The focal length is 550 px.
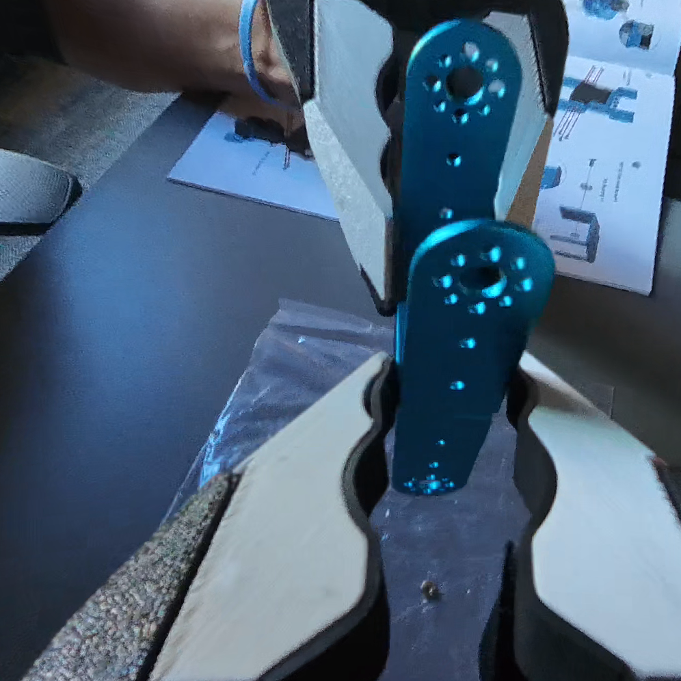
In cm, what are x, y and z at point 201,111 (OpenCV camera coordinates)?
(-8.1, -14.2, 40.4)

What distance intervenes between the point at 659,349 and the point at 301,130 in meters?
0.26

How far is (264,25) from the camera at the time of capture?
0.34m

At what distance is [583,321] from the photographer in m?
0.28

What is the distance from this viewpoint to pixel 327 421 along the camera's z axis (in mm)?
107

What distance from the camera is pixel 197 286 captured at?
31.5 cm

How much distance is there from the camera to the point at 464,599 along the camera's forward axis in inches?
8.07

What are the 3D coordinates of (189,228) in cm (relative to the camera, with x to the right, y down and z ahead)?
(-7.8, -5.8, 34.1)

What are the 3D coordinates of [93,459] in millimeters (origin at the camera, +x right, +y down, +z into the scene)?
(-103, 54, 263)

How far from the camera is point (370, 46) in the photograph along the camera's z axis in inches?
7.15

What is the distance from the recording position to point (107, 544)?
0.782 feet

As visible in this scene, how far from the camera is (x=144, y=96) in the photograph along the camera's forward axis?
5.729ft

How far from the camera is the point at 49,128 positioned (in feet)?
5.47
